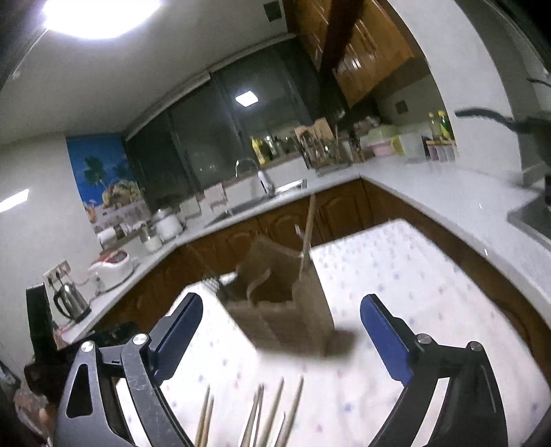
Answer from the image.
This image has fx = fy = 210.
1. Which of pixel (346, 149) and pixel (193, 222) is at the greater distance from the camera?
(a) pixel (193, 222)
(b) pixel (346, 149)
a
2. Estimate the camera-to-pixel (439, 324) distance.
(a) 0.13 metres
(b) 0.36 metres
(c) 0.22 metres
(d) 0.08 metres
c
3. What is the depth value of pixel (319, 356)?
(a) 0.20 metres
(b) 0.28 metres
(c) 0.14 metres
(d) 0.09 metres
b
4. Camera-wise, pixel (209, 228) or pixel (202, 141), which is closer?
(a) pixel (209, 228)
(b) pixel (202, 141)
a
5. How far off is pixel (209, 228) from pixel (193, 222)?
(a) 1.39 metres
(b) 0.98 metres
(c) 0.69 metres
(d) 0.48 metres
c
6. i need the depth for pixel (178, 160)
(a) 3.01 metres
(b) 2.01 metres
b
